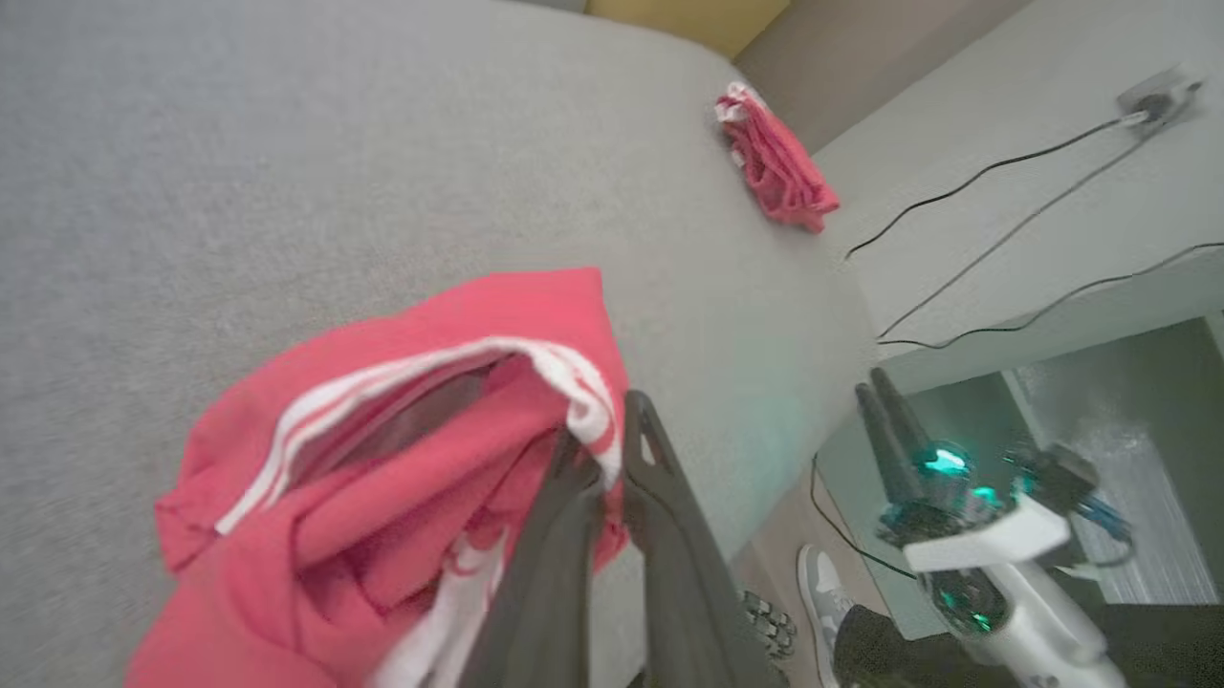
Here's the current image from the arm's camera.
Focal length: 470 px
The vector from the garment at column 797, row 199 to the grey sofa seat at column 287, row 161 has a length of 16.9 inches.
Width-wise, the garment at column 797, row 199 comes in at 2.5 inches.
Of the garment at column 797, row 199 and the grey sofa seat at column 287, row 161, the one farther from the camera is the garment.
